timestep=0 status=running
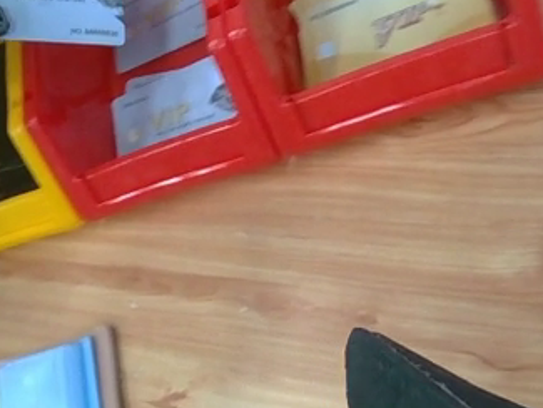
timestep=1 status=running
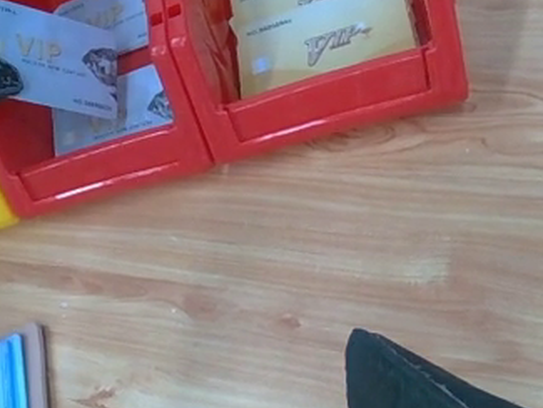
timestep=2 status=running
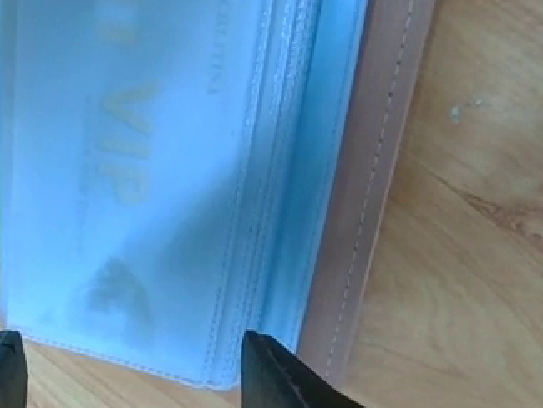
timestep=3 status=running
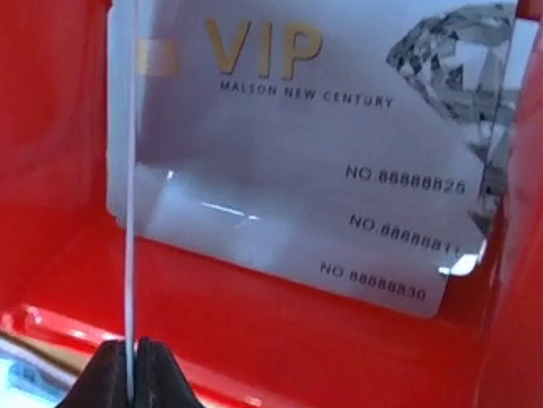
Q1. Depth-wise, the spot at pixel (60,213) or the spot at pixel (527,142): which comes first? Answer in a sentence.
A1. Measured from the camera, the closer of the spot at pixel (60,213) and the spot at pixel (527,142) is the spot at pixel (527,142).

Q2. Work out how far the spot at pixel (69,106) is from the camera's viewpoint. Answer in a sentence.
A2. The picture puts the spot at pixel (69,106) at a depth of 16.5 cm.

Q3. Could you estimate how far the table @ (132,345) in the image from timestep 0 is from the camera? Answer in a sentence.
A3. The estimated depth of the table @ (132,345) in the image from timestep 0 from the camera is 39.2 cm.

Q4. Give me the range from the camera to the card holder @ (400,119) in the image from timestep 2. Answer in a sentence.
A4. The card holder @ (400,119) in the image from timestep 2 sits 15.4 cm from the camera.

